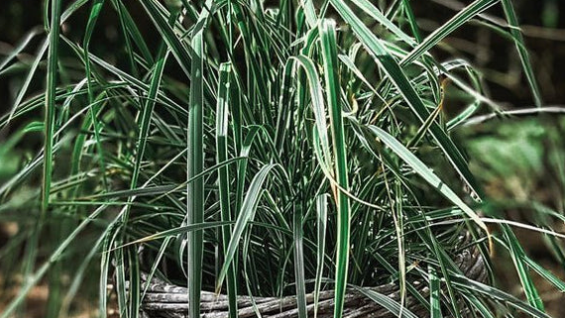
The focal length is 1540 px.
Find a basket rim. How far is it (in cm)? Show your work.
Pixel: (282, 302)
Edges: (142, 302), (484, 272)
Size in the image = √((484 − 142)² + (302 − 272)²) = 343 px
True size ≈ 23.6 cm
Depth = focal length × true size ÷ size in the image = 1540 × 23.6 ÷ 343 = 106.0 cm
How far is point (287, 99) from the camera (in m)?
1.068
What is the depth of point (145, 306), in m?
1.078
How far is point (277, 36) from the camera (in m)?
1.107
